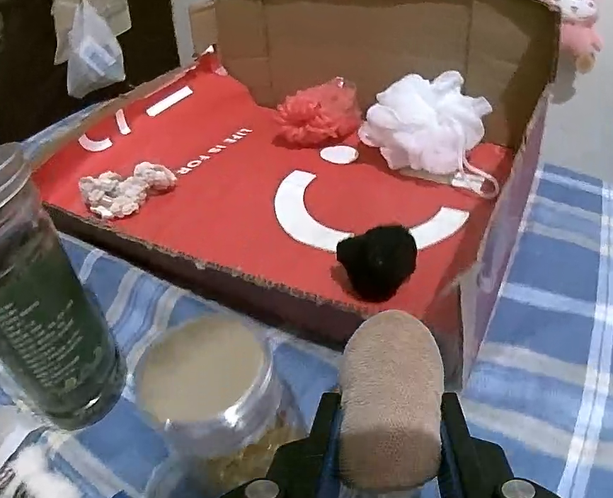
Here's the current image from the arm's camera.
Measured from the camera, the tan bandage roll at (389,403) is 0.093 metres away.
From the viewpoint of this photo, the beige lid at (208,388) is 0.105 metres away.
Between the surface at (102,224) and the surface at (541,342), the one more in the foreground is the surface at (541,342).
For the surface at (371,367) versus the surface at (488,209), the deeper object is the surface at (488,209).
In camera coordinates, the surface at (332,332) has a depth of 0.188 metres.
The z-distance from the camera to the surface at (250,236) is 0.282 metres.
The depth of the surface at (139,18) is 1.419 metres.
